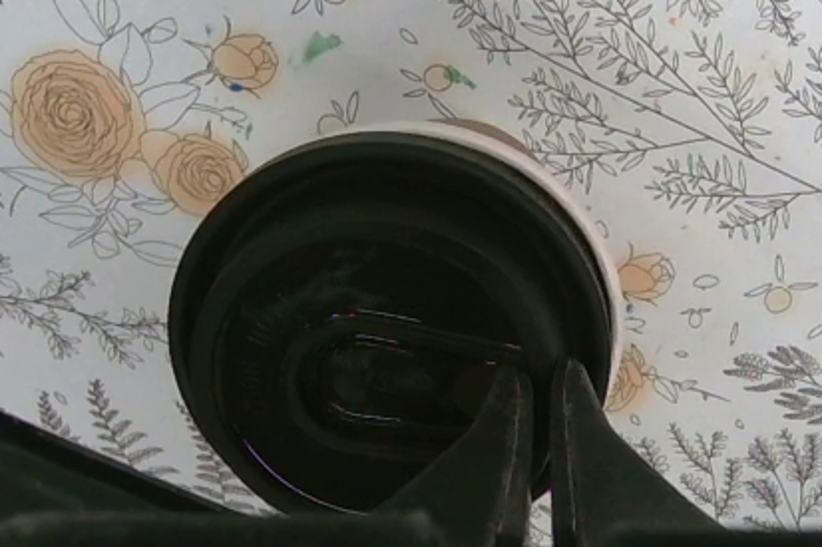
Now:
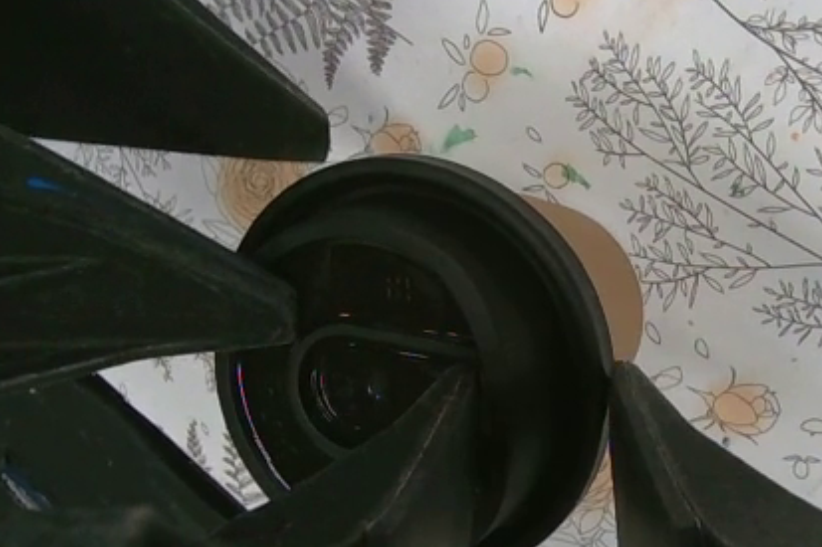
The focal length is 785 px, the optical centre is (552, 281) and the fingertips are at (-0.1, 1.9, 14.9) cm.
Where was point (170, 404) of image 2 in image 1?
[6, 381]
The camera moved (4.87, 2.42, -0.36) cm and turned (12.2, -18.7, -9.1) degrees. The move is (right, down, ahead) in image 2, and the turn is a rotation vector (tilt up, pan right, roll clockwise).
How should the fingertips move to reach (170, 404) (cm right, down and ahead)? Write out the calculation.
Match in image 1: (6, 381)
Lens distortion: small
With the camera's turn undone = (6, 381) rotated by (-12.2, 18.7, 9.1) degrees = (293, 469)
Shift in x = 293 − 170 = 123 px
Pixels from centre = 293 − 552 = -259 px
Depth = (focal length × move right − pixels from centre × move ahead) ÷ shift = (785 × 4.87 − (-259) × (-0.36)) ÷ 123 = (3822.95 − 93.24) ÷ 123 = 3729.71 ÷ 123 = 30.3 cm
Right of the camera ≈ -14.9 cm
Down from the camera ≈ 4.8 cm
From the fingertips = (right, down, depth) − fingertips = (-14.9, 4.8, 30.3) − (-0.1, 1.9, 14.9) = (-14.8, 2.9, 15.4) cm
If I closed now, would that point be between the fingertips? no
